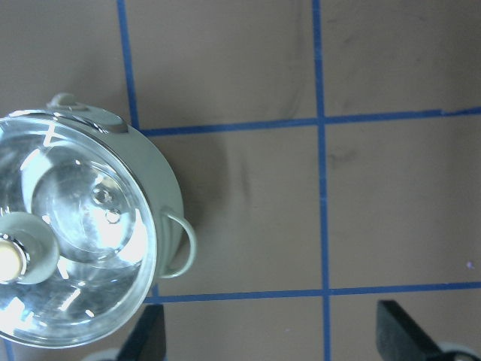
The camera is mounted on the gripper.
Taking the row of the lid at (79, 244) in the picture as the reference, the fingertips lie below it.
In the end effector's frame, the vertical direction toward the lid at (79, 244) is down.
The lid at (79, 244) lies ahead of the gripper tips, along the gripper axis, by 25.2 centimeters.
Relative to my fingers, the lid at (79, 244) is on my left.
